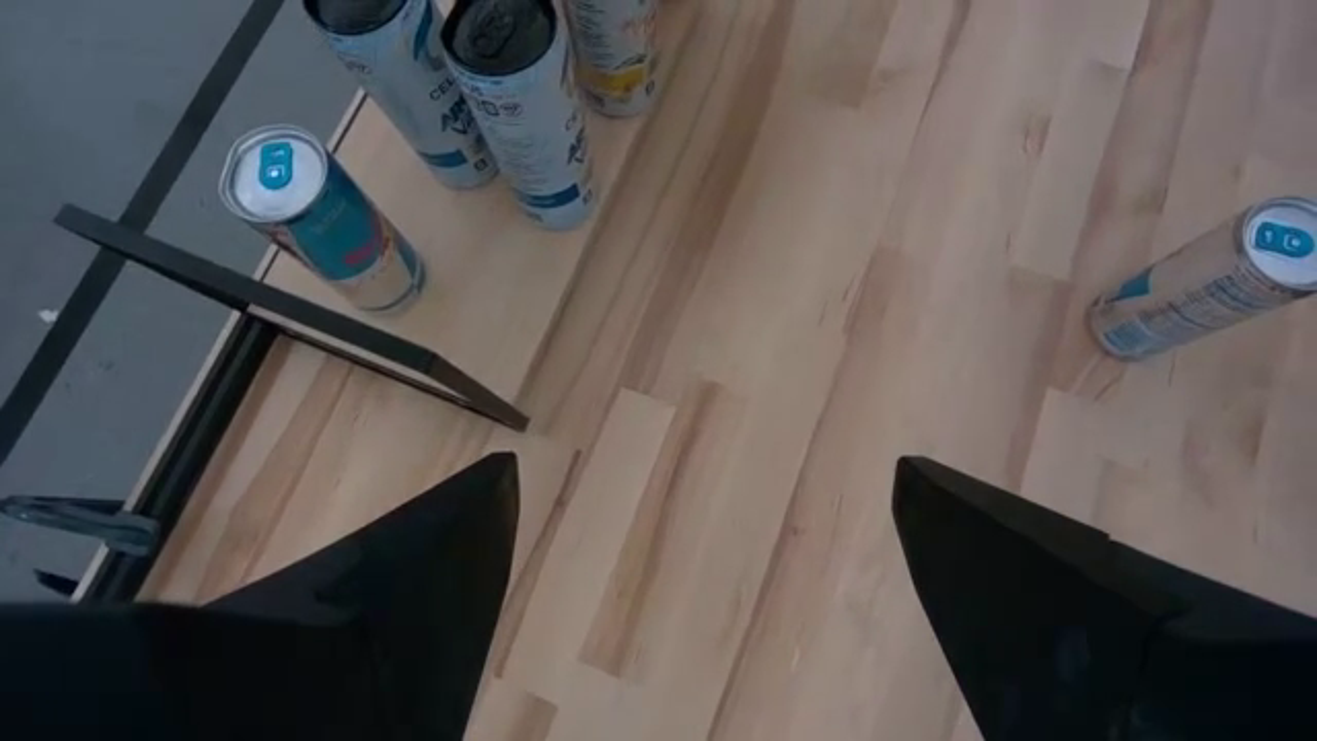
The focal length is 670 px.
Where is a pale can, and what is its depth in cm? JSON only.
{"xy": [601, 33], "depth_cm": 38.9}
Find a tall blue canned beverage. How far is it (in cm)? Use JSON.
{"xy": [505, 33], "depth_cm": 30.1}
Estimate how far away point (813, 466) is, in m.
0.446
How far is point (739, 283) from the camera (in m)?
0.480
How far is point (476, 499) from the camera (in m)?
0.085
